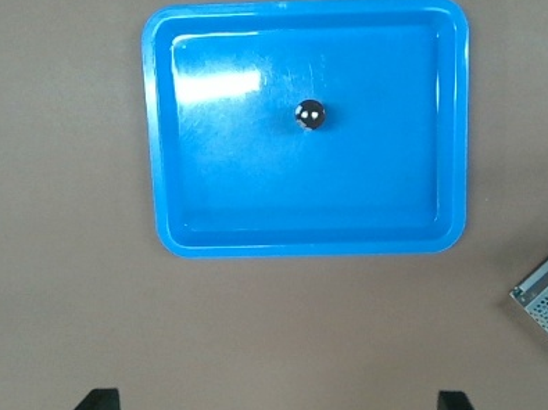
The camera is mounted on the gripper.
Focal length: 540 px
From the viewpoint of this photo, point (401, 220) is 59.7 centimetres away.
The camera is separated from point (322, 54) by 57.7 centimetres.
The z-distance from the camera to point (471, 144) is 57.8 centimetres.
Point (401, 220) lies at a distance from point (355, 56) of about 18.7 centimetres.
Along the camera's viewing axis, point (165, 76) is 58.6 centimetres out.
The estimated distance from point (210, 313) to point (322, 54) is 32.2 centimetres.
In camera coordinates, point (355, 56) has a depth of 57.4 centimetres.
